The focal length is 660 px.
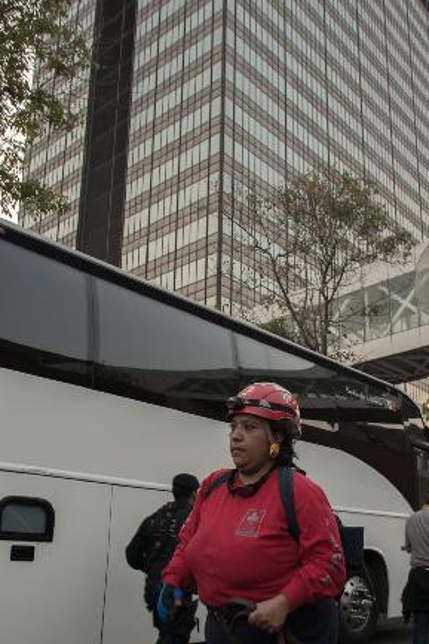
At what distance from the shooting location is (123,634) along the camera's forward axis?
566 centimetres

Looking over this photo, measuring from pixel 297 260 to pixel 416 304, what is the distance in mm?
10590

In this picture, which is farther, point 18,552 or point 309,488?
point 18,552

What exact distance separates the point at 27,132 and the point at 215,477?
10018mm

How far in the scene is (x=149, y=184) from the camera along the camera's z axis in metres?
67.5

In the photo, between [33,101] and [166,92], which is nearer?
[33,101]

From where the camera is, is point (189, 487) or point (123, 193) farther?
point (123, 193)

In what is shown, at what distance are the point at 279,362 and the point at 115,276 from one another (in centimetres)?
247

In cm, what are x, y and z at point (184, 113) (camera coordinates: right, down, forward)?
(-253, -1901, 6602)

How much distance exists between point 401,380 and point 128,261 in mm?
36279

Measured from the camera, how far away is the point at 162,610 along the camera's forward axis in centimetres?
281

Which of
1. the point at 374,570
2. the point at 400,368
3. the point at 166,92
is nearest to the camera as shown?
the point at 374,570

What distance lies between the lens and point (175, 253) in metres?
61.4

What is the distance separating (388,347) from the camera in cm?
3169

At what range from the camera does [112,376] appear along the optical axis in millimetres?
6164

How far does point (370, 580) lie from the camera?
8383 mm

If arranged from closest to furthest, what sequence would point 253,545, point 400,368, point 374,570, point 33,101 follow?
point 253,545 < point 374,570 < point 33,101 < point 400,368

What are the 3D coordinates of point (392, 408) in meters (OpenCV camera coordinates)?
(2.66, 1.31, 9.58)

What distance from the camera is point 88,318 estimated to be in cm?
613

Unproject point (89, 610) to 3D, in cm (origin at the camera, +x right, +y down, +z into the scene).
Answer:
(-107, 249, 545)

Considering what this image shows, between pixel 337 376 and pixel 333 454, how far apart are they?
1219 millimetres

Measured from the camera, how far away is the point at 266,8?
240 ft

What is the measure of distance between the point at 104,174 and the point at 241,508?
7461cm
